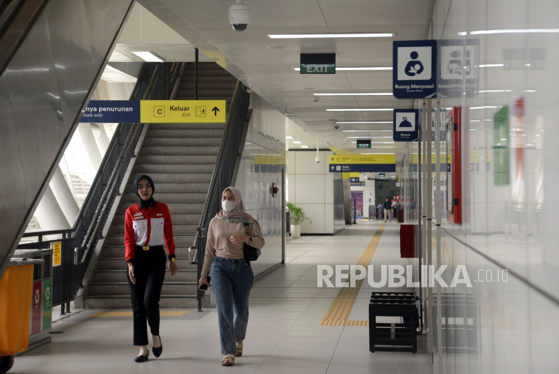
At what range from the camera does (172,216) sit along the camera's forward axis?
34.3 feet

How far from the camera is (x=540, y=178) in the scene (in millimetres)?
1312

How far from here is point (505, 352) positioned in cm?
178

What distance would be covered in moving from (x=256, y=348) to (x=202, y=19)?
3595mm

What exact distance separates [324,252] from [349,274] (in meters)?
5.39

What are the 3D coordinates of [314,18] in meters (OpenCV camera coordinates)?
(0.37, -1.80, 6.10)

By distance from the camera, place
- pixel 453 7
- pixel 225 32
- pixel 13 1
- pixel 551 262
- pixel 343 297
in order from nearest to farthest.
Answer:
pixel 551 262, pixel 453 7, pixel 13 1, pixel 225 32, pixel 343 297

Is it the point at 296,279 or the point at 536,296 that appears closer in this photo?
the point at 536,296

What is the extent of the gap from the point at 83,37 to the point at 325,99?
7.11m

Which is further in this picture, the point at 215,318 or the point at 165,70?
the point at 165,70

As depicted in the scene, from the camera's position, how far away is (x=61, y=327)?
7148mm

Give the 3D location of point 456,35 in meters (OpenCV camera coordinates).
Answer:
(0.97, -0.83, 3.12)

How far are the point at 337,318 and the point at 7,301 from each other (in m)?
4.26

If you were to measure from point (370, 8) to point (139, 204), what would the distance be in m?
3.05

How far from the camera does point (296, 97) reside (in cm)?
1100

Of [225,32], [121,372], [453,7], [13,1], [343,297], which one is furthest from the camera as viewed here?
[343,297]

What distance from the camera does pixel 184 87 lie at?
13.9 meters

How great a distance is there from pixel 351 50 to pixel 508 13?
19.2ft

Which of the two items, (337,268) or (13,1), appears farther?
(337,268)

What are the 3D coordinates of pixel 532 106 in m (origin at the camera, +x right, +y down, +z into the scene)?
(0.61, -0.20, 1.38)

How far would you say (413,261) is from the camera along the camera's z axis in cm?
1022

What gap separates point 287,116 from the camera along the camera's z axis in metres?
14.0

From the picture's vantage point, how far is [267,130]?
1377cm
